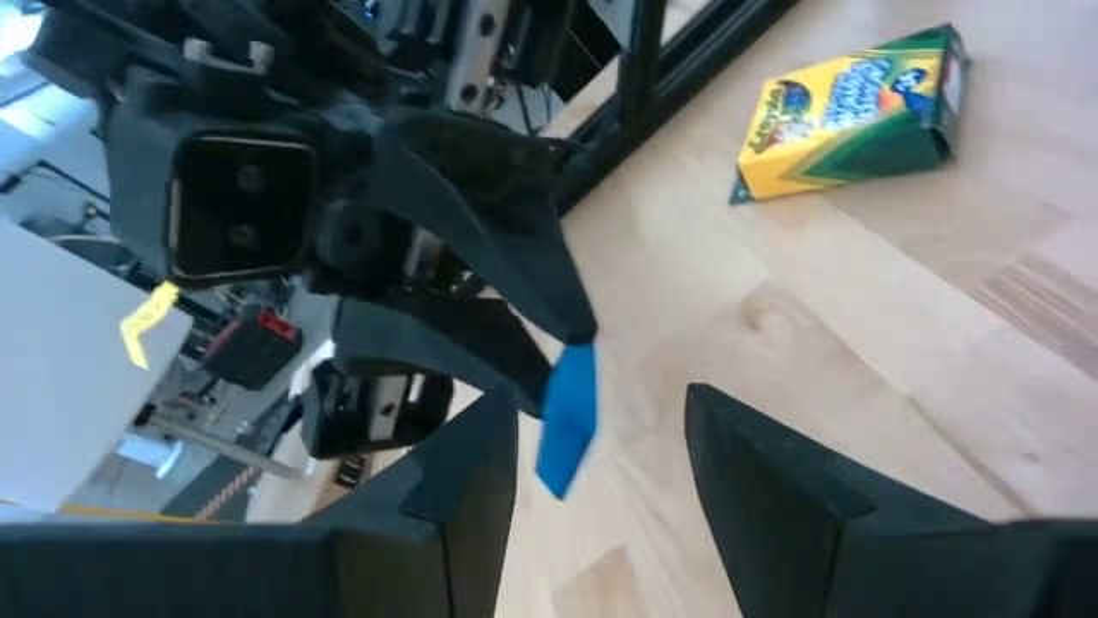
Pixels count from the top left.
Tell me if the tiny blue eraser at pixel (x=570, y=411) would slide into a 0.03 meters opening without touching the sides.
Yep.
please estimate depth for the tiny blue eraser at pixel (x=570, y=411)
Approximately 12.1 centimeters.
